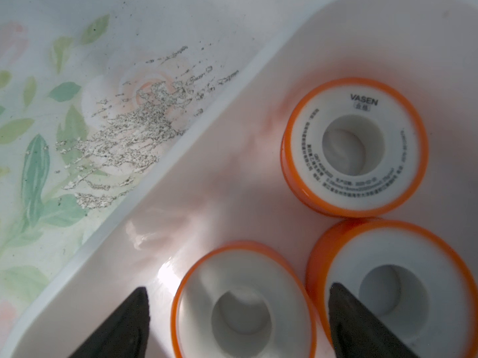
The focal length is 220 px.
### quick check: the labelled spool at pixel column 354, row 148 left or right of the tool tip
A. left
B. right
B

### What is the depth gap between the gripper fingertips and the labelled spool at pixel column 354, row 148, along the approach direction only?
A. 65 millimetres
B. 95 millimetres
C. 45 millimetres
A

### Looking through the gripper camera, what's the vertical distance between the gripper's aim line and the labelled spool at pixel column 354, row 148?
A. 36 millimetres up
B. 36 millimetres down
A

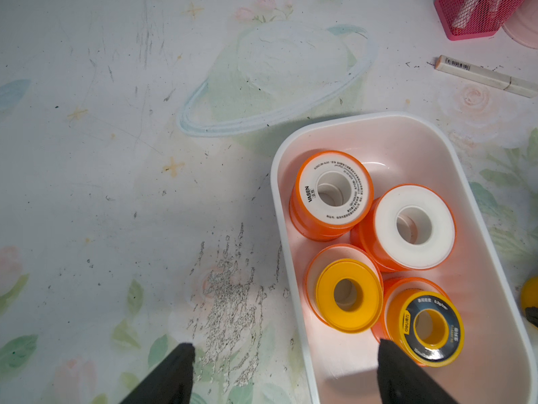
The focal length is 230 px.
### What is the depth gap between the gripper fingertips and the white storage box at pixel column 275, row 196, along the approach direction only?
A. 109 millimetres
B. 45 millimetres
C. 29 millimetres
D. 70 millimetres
A

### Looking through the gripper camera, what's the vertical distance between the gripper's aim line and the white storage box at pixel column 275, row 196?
17 millimetres up

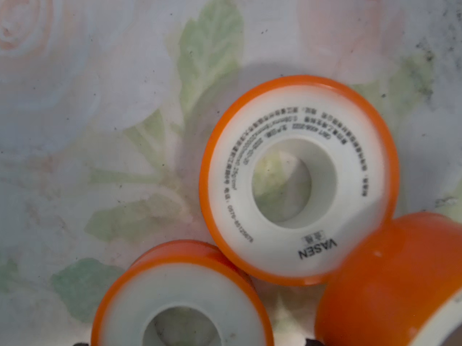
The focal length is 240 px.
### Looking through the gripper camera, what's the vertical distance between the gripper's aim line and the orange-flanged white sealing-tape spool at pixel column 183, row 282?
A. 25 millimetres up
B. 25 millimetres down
A

